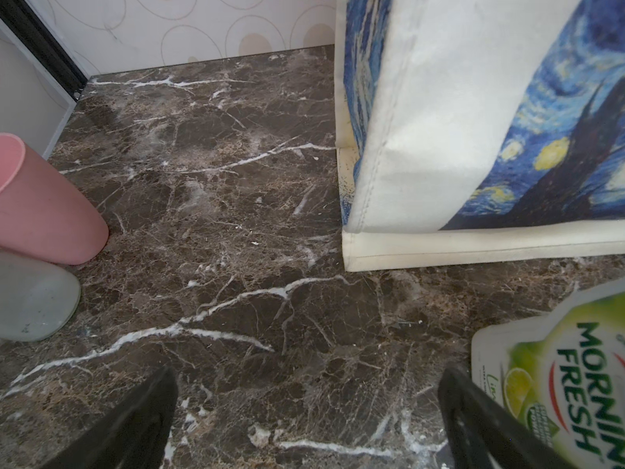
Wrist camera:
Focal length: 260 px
Does the TCP fall short of the pink cup after 60 mm along its heading?
=> yes
Is the pink cup left or right of the gripper, and by how much?
=> 215 mm left
